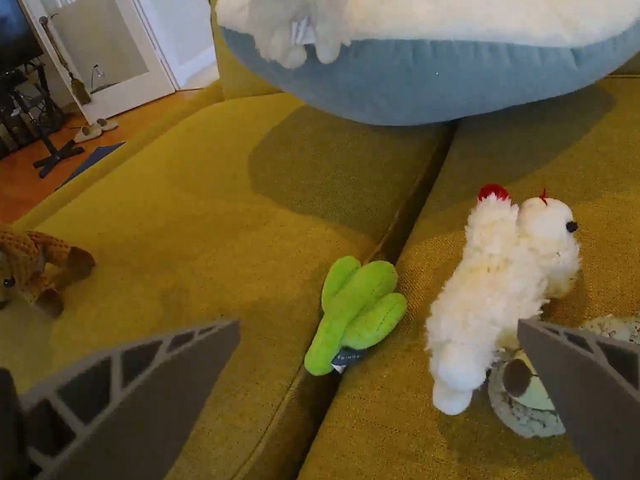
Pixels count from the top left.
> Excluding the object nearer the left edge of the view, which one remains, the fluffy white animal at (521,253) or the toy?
The fluffy white animal.
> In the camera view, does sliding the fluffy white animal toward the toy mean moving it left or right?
Left.
